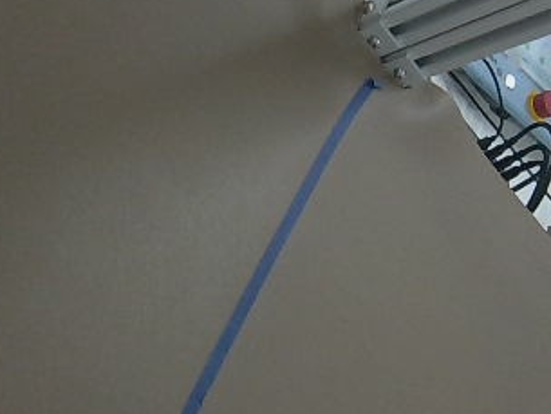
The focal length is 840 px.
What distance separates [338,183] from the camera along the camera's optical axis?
23.01 inches

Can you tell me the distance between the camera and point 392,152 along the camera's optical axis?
62.6 cm

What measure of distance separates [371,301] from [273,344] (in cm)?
9.3

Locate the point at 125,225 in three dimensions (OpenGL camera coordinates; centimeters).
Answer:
(-8.4, -1.0, -47.3)

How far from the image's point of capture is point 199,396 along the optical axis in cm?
48.5

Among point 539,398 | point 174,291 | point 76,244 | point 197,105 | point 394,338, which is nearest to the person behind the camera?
point 76,244

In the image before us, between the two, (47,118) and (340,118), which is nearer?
(47,118)

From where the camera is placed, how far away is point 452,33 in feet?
1.91

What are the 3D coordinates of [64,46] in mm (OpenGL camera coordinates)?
(-117, 89, -466)

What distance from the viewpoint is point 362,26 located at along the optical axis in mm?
616

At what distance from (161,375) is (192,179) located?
0.12m

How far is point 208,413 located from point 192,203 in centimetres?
12.3

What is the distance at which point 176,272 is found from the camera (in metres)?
0.49

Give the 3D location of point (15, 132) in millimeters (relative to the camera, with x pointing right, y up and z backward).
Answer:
(-136, 39, -440)

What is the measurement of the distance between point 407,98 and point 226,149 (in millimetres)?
184

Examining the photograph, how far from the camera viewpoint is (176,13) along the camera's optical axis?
518 mm

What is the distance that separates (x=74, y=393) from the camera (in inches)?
17.24

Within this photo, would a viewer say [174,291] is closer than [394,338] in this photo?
Yes

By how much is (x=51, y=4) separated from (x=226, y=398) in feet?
0.81

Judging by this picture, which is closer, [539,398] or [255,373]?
[255,373]

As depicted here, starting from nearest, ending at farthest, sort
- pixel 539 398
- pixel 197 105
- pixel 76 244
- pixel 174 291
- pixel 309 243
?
pixel 76 244 → pixel 174 291 → pixel 197 105 → pixel 309 243 → pixel 539 398

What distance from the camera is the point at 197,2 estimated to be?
0.53 meters
